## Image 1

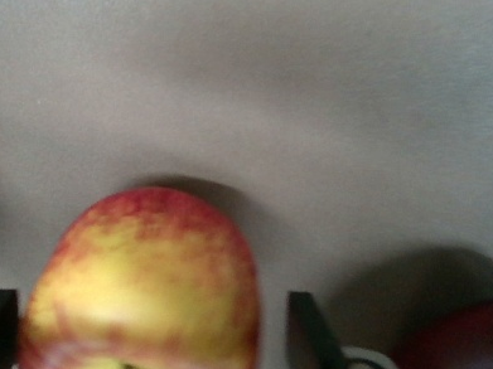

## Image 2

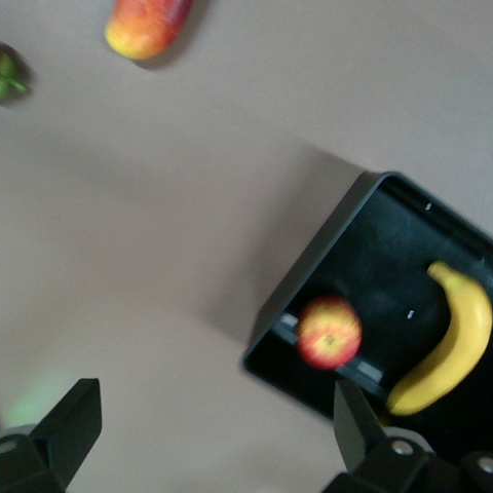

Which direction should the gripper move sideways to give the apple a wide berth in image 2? left
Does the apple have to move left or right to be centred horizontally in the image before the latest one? right
